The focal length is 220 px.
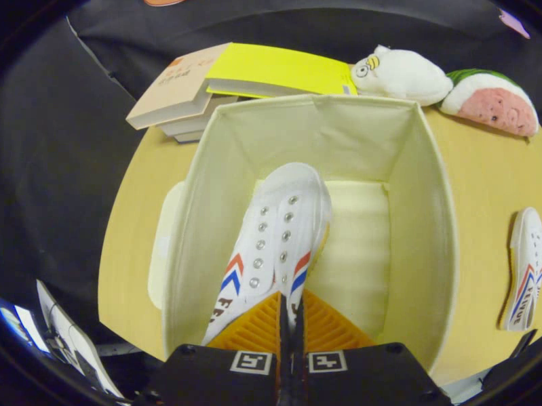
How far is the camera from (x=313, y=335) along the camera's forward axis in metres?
0.085

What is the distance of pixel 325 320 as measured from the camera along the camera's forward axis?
0.324 feet

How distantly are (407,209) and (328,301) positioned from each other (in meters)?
0.152

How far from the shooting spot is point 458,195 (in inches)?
9.15

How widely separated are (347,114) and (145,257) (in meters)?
0.368

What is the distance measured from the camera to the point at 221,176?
0.222 metres

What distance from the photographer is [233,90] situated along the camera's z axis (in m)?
0.322

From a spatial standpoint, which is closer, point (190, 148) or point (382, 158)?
point (382, 158)

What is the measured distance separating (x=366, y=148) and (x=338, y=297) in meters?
0.203

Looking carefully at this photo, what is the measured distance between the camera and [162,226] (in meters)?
0.326

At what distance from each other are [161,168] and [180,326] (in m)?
0.356

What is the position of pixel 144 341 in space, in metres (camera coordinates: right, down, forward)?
(-0.221, 0.260, 0.240)

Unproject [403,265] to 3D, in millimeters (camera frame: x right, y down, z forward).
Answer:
(133, 73, 183)

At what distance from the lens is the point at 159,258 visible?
30.1 centimetres

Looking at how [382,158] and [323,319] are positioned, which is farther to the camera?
[382,158]

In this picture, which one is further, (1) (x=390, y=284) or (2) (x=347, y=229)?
(2) (x=347, y=229)

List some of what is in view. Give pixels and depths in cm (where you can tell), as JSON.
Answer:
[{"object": "white plush toy", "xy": [400, 72], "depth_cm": 24.9}, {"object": "white canvas shoe", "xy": [277, 234]}, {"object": "watermelon-slice plush", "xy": [492, 102]}, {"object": "table", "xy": [490, 173]}, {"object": "open storage box", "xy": [425, 228], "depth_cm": 14.7}]

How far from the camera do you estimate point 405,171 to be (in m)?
0.200
